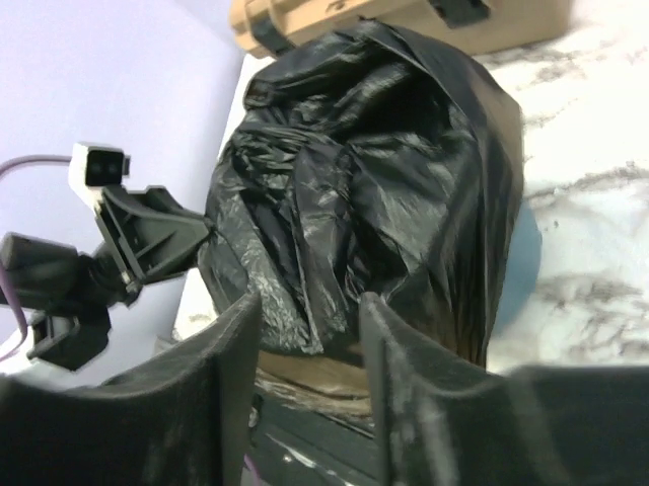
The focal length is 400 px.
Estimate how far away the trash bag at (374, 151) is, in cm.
25.2
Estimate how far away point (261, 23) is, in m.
0.545
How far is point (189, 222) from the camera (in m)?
0.344
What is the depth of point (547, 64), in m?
0.473
